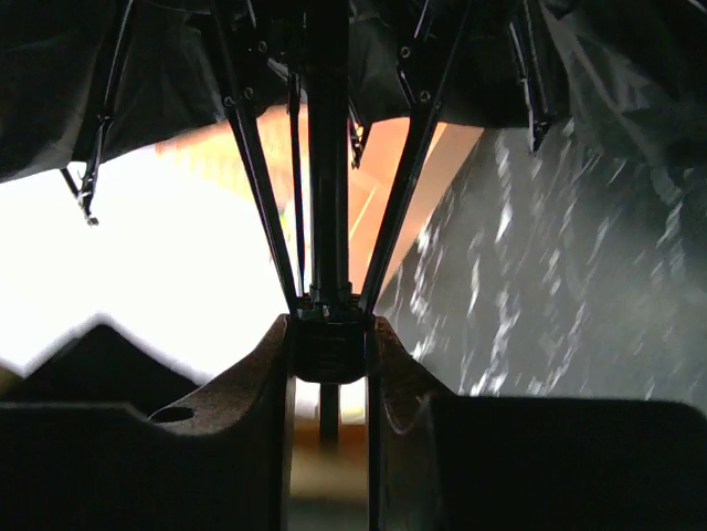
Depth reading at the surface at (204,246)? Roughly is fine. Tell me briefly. Close to 73 cm.
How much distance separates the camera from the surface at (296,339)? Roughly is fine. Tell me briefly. Estimated at 13 cm.
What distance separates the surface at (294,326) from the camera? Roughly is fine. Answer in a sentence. It's roughly 13 cm from the lens.
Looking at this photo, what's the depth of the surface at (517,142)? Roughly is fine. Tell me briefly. Approximately 43 cm.
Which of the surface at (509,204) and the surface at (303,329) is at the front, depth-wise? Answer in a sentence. It looks like the surface at (303,329) is nearer.
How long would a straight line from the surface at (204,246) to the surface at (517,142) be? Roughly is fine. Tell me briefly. About 49 cm.
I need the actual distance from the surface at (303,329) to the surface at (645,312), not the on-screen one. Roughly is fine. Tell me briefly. Estimated: 26 cm.
